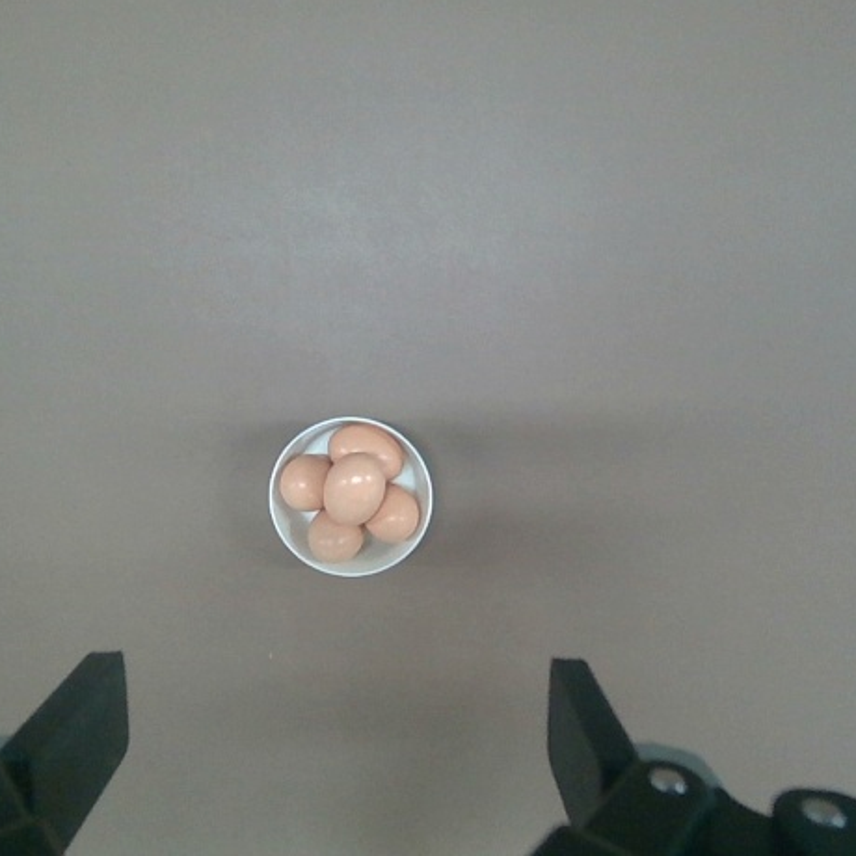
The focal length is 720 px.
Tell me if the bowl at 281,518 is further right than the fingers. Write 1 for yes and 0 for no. 0
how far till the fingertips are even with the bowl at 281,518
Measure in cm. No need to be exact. 37
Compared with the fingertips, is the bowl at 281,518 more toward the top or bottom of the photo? top
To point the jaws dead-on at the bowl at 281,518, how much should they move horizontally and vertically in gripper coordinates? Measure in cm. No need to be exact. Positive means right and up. [-7, -6]
